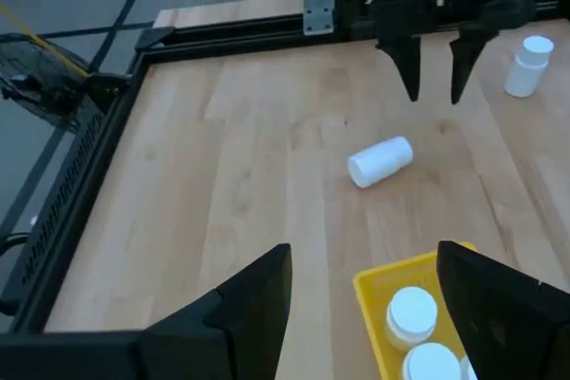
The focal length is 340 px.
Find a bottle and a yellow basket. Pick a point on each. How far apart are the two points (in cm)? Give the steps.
Bottle: at (531, 61), depth ≈ 44.3 cm
Yellow basket: at (411, 272), depth ≈ 34.4 cm
Offset in the image plane ≈ 31.2 cm
Depth offset = 44.3 - 34.4 = 9.9 cm
Total distance = sqrt(offset in the image plane^2 + depth offset^2) = sqrt(31.2^2 + 9.9^2) = 32.7 cm
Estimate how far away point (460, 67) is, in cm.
35.0
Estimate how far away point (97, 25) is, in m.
2.498
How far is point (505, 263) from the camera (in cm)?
35.5
